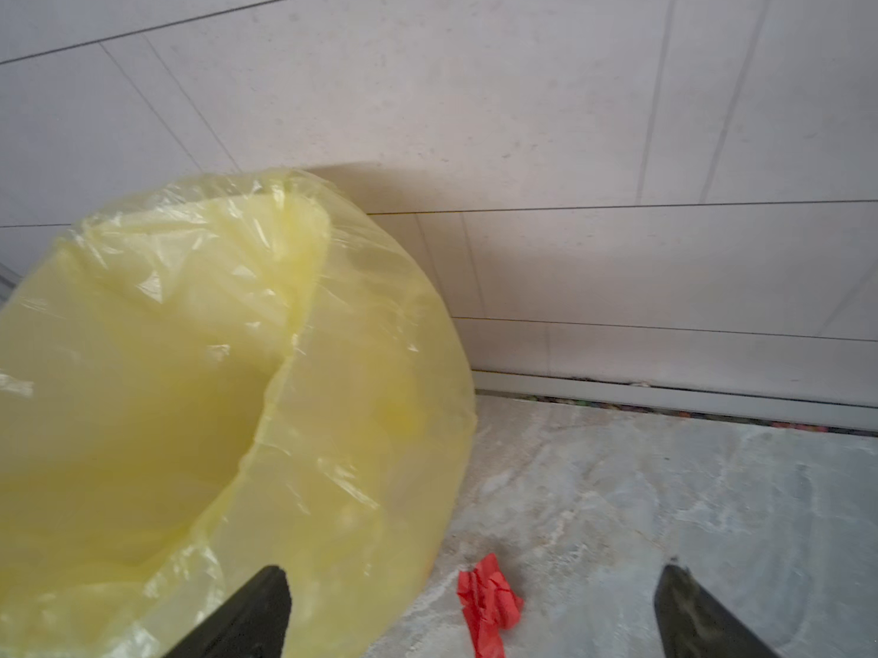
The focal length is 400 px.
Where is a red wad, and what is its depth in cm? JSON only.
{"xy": [488, 608], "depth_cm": 31.3}
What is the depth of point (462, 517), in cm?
37.9
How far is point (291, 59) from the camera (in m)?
0.234
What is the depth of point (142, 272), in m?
0.270
